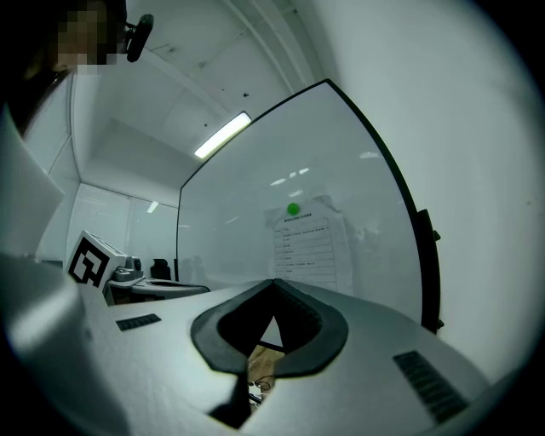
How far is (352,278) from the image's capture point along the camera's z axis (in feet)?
0.75

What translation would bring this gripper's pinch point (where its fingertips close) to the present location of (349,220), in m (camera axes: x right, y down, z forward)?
(0.173, -0.044, 0.151)

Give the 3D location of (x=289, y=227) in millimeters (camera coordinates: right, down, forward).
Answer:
(41, 31, 337)

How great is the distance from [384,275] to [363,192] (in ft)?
0.60

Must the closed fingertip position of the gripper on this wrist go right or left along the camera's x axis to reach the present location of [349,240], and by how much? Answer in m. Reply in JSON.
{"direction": "right", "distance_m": 0.169}

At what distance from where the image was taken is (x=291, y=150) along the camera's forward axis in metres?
0.38

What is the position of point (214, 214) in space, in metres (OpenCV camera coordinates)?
(-0.272, -0.009, 0.555)

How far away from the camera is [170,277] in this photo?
6.727 feet

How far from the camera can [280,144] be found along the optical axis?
40.9 cm

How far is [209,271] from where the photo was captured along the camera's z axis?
513 mm

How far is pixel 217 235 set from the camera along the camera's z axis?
513 millimetres

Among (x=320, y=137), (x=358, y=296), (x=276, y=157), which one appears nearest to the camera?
(x=358, y=296)

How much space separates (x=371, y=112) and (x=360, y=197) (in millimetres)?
266

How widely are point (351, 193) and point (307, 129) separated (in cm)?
25.6

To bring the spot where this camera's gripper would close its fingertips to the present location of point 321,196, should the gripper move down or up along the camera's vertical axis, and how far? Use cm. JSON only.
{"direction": "up", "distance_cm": 10.2}

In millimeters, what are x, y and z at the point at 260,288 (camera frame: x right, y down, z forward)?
(-10, 55, 90)

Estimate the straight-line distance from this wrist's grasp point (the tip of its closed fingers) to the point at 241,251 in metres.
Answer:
0.34

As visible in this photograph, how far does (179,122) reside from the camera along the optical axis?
6.156ft

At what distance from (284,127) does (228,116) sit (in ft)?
8.10

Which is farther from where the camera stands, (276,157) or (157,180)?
(157,180)

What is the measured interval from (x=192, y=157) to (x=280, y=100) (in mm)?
2745

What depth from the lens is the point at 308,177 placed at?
332 millimetres

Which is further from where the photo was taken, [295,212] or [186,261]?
[186,261]

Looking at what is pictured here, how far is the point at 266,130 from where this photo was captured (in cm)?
46.4

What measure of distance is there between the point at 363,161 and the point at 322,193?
129mm

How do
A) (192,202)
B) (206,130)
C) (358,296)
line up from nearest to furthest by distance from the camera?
(358,296), (192,202), (206,130)

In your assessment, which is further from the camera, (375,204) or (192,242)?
(192,242)
